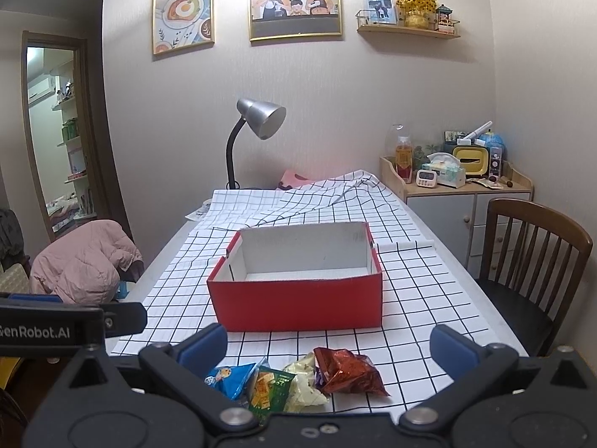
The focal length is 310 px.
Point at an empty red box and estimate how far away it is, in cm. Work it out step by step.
Pixel: (297, 305)
Edge pixels: (207, 281), (382, 274)
Apparent span = √((382 - 207)² + (281 - 274)²) = 175 px
True span ≈ 27.4 cm
Distance = focal length · true span / apparent span = 310 · 27.4 / 175 = 48.5 cm
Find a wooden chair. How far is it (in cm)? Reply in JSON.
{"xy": [535, 269], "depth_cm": 97.2}
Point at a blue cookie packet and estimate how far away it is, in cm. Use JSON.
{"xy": [230, 379], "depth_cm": 36.6}
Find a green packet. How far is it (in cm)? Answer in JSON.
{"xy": [268, 392], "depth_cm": 35.9}
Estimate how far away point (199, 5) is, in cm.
93.7
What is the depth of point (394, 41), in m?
1.12
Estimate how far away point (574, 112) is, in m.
0.78
